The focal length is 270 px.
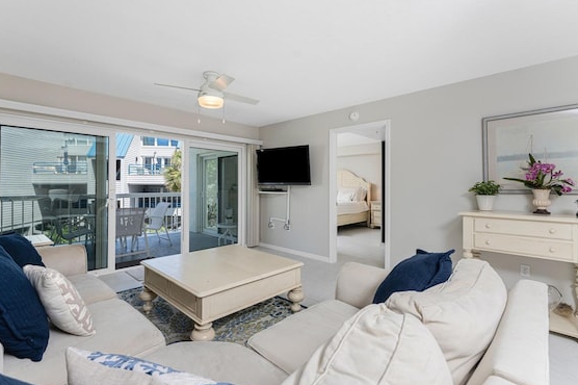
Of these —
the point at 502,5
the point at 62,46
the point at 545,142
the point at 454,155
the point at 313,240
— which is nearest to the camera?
the point at 502,5

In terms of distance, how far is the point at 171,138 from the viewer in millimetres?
4059

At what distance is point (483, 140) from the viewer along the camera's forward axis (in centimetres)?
295

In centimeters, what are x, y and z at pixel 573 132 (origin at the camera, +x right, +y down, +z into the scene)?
(250, -53, 252)

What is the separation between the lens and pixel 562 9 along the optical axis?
183 centimetres

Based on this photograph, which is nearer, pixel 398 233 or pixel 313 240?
pixel 398 233

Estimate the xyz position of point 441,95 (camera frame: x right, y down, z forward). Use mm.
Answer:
(1745, -1125, 3208)

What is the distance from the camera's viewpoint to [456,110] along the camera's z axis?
10.2 ft

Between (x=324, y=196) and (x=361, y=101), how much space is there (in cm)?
149

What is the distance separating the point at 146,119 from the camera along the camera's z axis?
372 cm

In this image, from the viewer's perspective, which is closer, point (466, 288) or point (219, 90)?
point (466, 288)

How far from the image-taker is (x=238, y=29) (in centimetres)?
197

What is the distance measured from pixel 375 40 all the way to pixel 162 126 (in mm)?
2979

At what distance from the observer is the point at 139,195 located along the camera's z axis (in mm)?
5103

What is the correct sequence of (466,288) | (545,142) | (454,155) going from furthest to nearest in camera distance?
1. (454,155)
2. (545,142)
3. (466,288)

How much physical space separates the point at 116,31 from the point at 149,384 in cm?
235

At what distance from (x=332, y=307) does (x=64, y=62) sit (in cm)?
314

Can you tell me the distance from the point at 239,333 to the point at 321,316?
2.96ft

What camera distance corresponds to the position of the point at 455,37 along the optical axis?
2146 mm

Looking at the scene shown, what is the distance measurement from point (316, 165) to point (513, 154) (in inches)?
94.9

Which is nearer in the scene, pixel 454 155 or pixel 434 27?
pixel 434 27

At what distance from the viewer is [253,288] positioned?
2.20 meters

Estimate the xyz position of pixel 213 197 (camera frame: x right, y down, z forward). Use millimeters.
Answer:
(-1378, 80, 4884)
